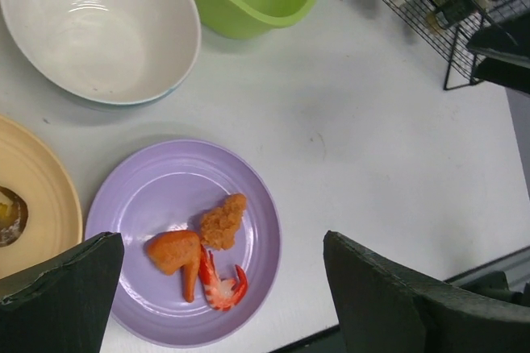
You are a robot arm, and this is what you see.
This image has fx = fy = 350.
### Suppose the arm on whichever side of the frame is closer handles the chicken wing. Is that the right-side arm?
No

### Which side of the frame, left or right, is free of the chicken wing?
Right

